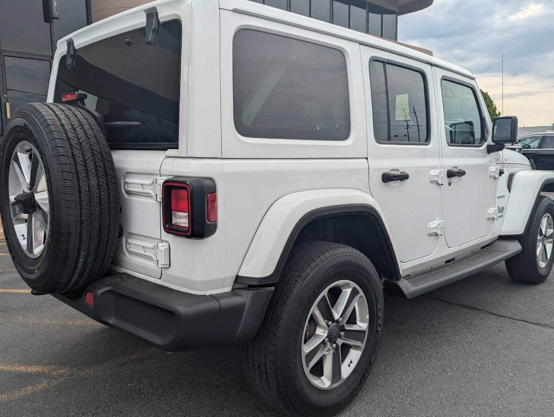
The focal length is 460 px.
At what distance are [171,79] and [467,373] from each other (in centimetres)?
248

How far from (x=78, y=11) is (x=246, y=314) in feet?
41.3

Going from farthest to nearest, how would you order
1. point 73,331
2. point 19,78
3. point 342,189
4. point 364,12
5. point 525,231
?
point 364,12, point 19,78, point 525,231, point 73,331, point 342,189

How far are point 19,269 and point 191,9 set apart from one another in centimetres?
161

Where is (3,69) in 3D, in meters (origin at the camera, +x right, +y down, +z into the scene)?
(-6.27, -3.19, 10.64)

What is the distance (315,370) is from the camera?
2.52 metres

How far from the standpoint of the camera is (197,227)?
1.94m

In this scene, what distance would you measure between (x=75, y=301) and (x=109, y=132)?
919 mm

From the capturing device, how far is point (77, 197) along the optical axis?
2.07 m

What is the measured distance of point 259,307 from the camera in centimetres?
209

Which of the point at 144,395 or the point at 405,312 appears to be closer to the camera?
the point at 144,395

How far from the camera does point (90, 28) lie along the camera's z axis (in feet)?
8.85

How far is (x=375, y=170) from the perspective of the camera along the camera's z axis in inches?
109

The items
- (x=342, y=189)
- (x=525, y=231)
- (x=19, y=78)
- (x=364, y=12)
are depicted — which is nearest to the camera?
(x=342, y=189)

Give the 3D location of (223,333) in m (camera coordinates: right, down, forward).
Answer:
(-0.23, 0.55, 2.01)

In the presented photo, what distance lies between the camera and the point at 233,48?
6.99ft

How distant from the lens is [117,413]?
8.17 feet

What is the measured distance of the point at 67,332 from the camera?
3.57 metres

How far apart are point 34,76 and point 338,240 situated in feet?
35.5

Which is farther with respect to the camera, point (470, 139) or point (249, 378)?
point (470, 139)

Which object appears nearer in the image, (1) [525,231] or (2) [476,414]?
(2) [476,414]

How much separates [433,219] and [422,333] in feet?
2.99

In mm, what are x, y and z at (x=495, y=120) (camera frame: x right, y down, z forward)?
(1943, -781, 4064)
